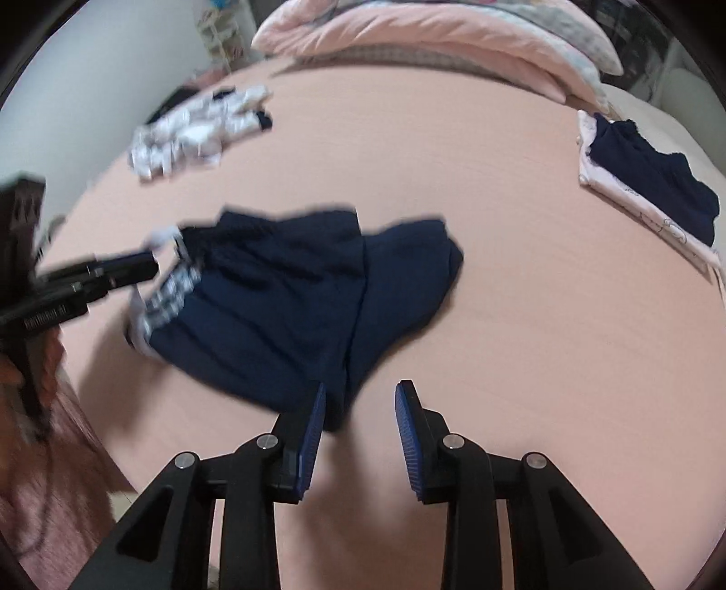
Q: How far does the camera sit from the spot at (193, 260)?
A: 17.6cm, roughly.
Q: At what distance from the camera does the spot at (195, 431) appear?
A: I'd say 15.6cm.
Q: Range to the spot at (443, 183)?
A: I'd estimate 23.5cm.
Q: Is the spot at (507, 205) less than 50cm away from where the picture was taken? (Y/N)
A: Y
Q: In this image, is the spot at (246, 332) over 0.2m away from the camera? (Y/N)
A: N
